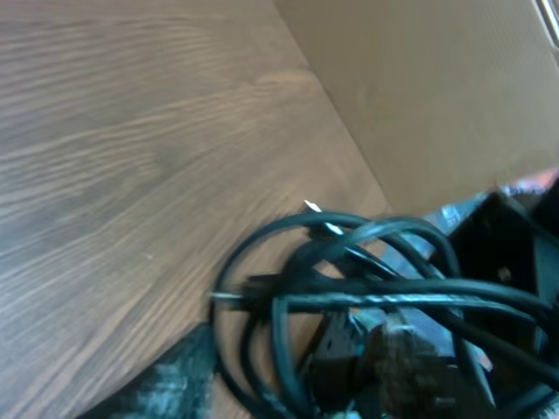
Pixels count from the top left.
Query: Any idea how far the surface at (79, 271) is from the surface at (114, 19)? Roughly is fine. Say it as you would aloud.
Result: Thirty-two centimetres.
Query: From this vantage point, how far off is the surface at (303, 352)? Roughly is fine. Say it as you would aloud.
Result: Fifty-one centimetres.
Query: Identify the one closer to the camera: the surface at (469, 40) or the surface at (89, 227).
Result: The surface at (89, 227).
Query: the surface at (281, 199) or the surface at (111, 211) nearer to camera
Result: The surface at (111, 211).
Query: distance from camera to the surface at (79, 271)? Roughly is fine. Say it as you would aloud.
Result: Thirty-four centimetres.
